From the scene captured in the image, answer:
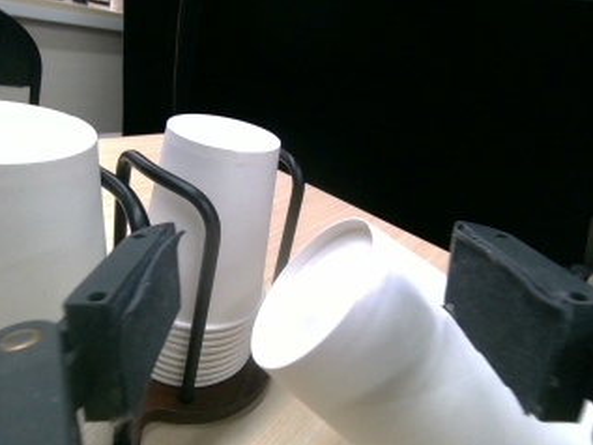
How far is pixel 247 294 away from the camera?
208 mm

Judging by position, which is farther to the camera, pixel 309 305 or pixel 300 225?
pixel 300 225

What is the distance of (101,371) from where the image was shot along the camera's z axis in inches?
2.59

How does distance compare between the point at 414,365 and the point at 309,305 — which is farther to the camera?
the point at 309,305

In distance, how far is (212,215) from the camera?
6.37 inches

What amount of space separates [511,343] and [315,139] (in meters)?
1.196

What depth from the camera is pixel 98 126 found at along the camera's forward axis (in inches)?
64.38

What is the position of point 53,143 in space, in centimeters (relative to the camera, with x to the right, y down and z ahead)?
(-6.9, -2.3, 11.1)

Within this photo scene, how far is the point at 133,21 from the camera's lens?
127.1 centimetres

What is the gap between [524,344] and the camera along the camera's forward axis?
74 mm

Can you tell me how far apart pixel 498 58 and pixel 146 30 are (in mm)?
1057

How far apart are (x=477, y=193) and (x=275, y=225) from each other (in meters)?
0.752

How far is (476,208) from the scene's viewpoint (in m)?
1.037

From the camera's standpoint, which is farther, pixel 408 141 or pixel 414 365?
pixel 408 141

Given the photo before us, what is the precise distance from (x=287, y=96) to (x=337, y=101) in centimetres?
17.7

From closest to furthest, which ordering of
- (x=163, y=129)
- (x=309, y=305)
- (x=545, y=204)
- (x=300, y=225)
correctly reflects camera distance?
(x=309, y=305), (x=300, y=225), (x=545, y=204), (x=163, y=129)

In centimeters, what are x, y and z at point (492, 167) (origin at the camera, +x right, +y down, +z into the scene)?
(46.7, -13.2, 99.4)

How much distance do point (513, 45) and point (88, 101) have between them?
1.450m

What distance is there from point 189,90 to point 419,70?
0.842 metres

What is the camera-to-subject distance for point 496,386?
11.3 cm

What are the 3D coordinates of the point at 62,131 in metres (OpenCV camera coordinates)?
(-0.072, -0.028, 0.120)

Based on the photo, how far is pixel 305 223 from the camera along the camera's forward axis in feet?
1.521

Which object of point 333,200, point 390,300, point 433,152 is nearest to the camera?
point 390,300
